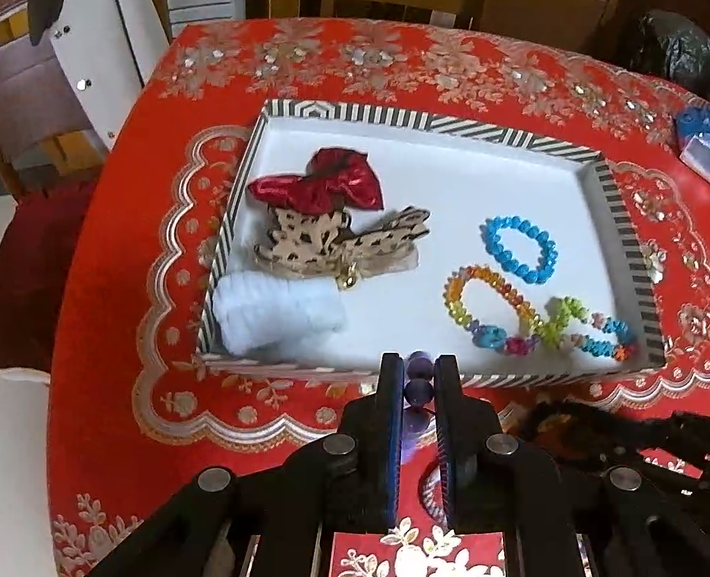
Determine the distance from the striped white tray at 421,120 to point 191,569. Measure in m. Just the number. 0.347
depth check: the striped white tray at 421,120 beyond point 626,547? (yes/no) Yes.
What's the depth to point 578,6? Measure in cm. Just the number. 67.6
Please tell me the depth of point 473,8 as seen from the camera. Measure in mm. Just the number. 730
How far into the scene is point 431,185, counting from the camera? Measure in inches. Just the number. 13.0
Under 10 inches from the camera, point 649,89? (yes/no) No.
